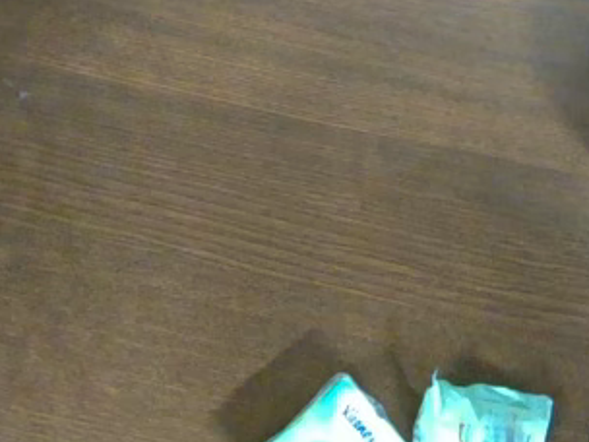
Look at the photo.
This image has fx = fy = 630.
Q1. distance from camera to point (545, 291)?
A1. 38.2 centimetres

Q2. does point (558, 264) exceed 20 centimetres in distance from the camera
A2. yes

Q3. Less than 60 centimetres between the lens and point (192, 229)?
A3. yes

Q4. Guess how far point (115, 344) is from the lens.
A4. 35.5 centimetres

Q5. Can you tell how far point (372, 204) is from the camera?
A5. 39.3 centimetres

